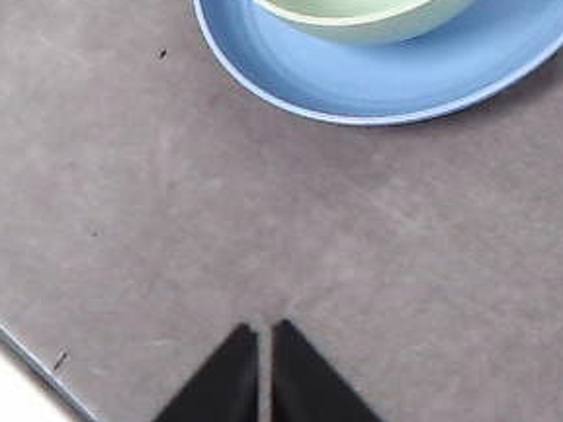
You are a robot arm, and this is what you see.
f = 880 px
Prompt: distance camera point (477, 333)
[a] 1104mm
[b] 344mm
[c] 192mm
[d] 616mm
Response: b

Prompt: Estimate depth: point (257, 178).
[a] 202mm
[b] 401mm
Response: b

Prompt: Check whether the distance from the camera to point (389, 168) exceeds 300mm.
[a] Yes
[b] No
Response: a

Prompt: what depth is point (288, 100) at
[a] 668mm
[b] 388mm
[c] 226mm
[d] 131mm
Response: b

